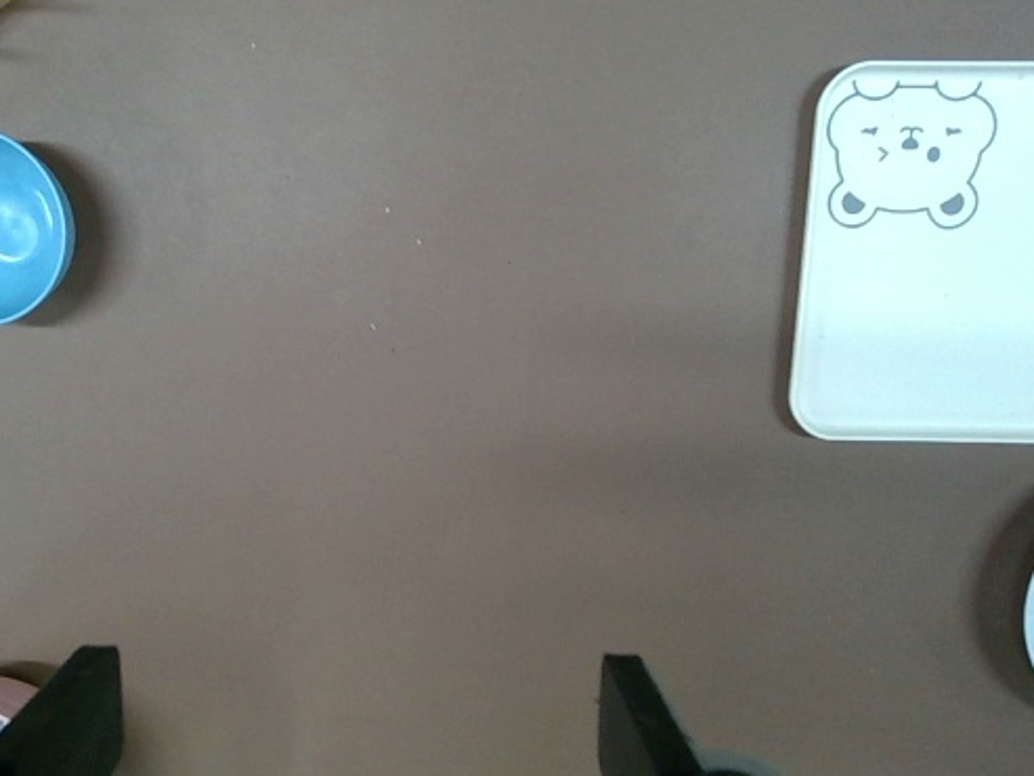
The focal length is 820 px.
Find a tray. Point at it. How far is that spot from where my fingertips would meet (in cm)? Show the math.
Where the fingertips would meet: pixel (362, 698), depth: about 16.4 cm
Tray: pixel (936, 328), depth: about 59.1 cm
Forward = object depth - fingertip depth = 59.1 - 16.4 = 42.7 cm
Right of the fingertips: about 39.3 cm
Down from the fingertips: about -10.8 cm
Straight-line distance = sqrt(forward^2 + right^2 + down^2) = sqrt(42.7^2 + 39.3^2 + (-10.8)^2) = 59.0 cm
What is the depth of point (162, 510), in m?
0.64
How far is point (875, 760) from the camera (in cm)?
65.7
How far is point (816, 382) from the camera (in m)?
0.60
